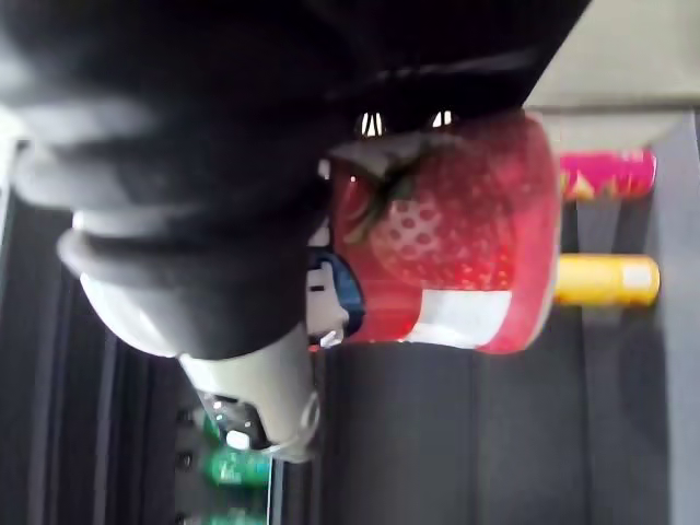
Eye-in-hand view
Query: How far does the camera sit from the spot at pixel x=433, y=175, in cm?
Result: Close to 10.1 centimeters.
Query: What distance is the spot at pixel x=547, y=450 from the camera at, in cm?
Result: Roughly 58.1 centimeters.
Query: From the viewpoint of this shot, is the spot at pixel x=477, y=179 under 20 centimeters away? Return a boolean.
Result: True
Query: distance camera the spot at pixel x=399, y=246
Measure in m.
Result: Around 0.110 meters.
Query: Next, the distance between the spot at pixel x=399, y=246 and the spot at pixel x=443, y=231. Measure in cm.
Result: Around 1.5 centimeters, point to point.
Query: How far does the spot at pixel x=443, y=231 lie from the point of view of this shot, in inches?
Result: About 4.2 inches.
